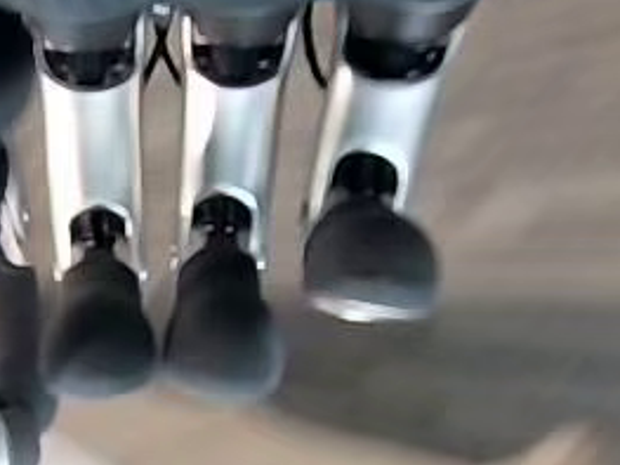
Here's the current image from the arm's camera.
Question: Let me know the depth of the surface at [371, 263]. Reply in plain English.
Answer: It's 15.1 cm away.

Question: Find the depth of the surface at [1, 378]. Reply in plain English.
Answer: That's 14.9 cm.

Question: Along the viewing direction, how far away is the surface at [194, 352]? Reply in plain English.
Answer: About 15.0 cm from the camera.

